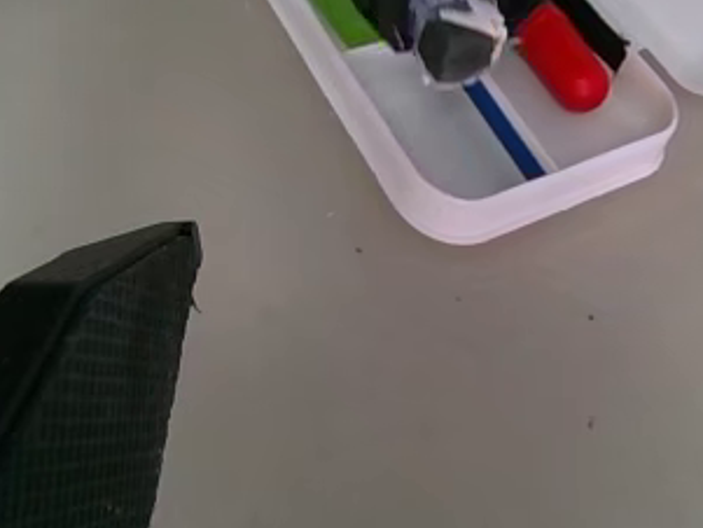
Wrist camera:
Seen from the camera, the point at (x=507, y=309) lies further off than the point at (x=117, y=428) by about 15 cm.
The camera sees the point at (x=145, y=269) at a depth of 9 cm.
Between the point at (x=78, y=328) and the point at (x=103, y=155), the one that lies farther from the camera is the point at (x=103, y=155).
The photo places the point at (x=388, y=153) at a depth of 23 cm.
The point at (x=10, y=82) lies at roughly 26 cm from the camera.
